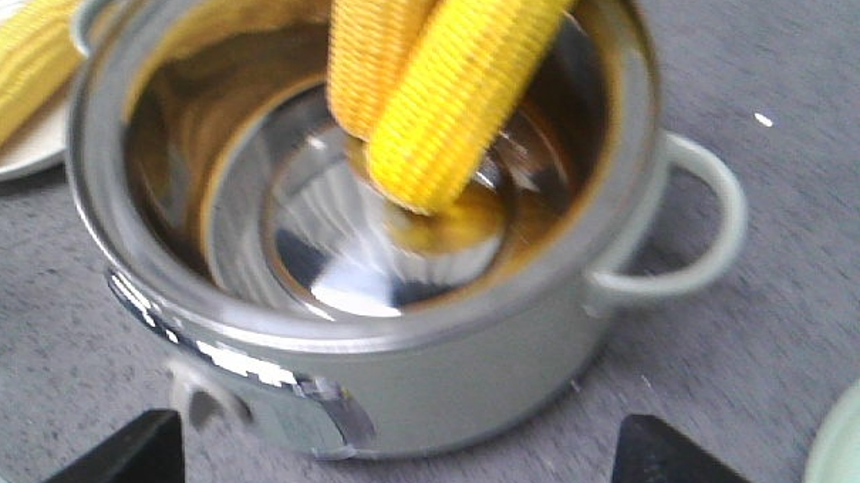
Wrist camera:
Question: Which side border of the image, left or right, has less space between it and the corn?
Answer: left

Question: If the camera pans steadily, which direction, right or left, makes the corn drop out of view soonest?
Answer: right

